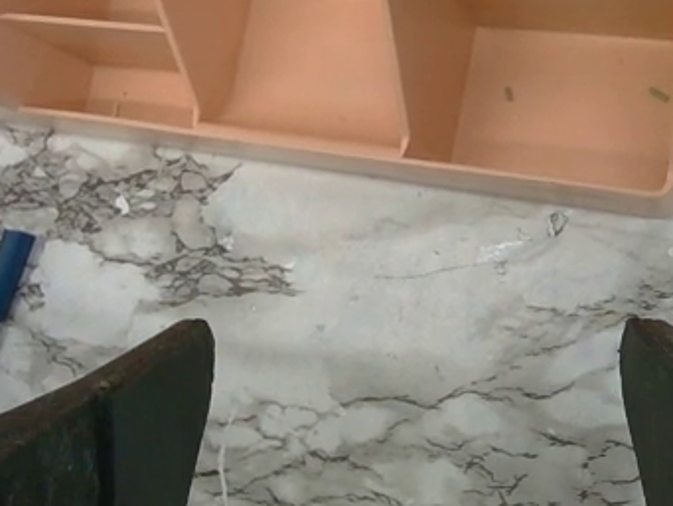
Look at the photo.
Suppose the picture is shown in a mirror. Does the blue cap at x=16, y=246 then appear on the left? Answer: no
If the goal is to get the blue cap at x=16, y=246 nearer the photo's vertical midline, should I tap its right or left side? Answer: left
